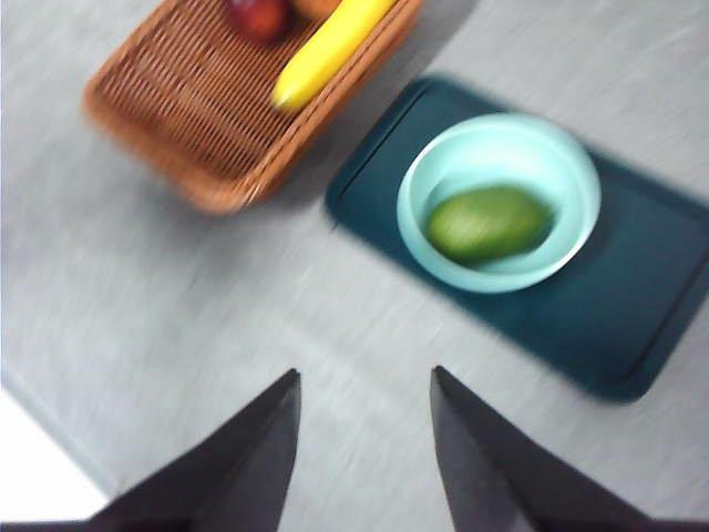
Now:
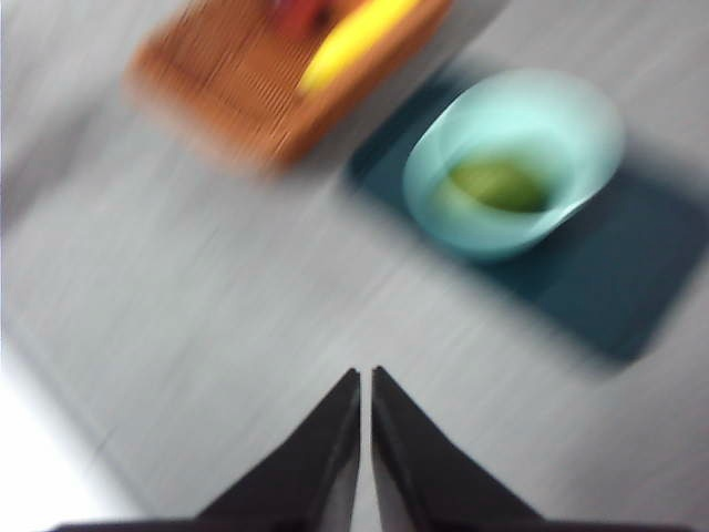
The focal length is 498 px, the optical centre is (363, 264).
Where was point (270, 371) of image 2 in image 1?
hidden
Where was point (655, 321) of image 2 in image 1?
[656, 353]
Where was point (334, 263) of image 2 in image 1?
[324, 302]
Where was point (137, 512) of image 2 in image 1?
out of view
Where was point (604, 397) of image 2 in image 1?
[605, 436]
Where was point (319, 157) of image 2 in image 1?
[299, 181]
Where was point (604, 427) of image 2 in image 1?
[605, 467]
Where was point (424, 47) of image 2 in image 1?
[402, 38]
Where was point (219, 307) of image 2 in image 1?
[213, 357]
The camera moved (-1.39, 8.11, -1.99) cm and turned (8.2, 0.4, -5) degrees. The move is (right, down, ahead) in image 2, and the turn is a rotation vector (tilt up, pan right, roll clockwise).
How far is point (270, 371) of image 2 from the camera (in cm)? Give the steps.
Same point in image 1: hidden, so can't triangulate
Depth by eye ≈ 35.7 cm
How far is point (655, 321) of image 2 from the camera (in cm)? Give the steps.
Same point in image 1: (656, 353)
Lens distortion: small
With the camera's turn undone = (656, 353) rotated by (-8.2, -0.4, 5) degrees = (651, 455)
Disparity in y = 455 - 321 = 134 px
Pixels from centre = 455 - 264 = 191 px
Depth = (focal length · move down - pixels from centre · move ahead) / disparity = (498 · 8.11 - 191 · (-1.99)) / 134 = (4038.78 - (-380.09)) / 134 = 4418.87 / 134 = 33.0 cm
